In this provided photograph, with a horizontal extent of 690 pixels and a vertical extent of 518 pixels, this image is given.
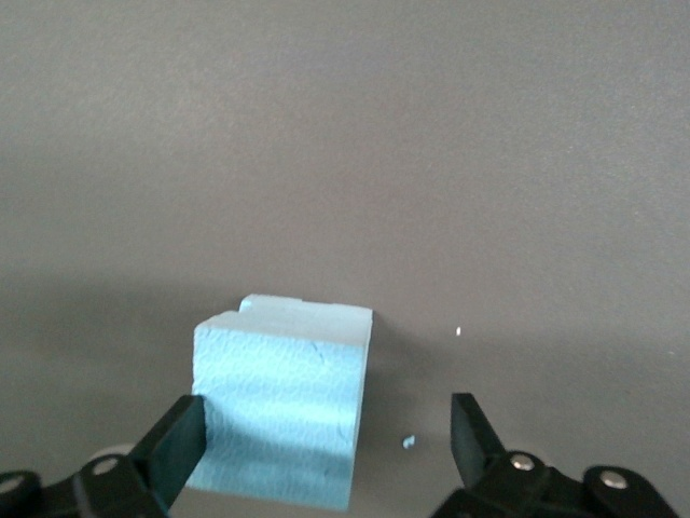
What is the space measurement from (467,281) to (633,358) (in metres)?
0.087

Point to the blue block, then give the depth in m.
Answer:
(283, 411), 0.143 m

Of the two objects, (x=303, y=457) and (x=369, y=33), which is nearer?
(x=303, y=457)

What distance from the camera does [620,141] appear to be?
0.611ft

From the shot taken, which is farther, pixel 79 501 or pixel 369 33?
pixel 369 33

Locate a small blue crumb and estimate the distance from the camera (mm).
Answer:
(409,442), 204 mm

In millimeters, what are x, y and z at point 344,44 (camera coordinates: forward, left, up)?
(189, 2, 98)

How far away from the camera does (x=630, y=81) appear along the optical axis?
0.184 metres

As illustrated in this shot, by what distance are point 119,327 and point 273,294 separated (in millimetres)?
80

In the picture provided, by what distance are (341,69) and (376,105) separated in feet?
0.075

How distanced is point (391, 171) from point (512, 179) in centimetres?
5.5

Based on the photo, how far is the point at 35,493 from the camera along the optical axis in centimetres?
9.6

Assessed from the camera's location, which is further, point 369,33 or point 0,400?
point 0,400

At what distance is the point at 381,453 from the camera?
0.205 meters

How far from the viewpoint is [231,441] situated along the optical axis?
0.146 metres

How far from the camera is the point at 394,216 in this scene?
0.195 metres

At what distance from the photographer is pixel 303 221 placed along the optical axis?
197 mm

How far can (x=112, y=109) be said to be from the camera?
19.7 centimetres

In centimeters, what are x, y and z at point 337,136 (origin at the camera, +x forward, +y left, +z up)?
(19.3, 0.5, 5.7)
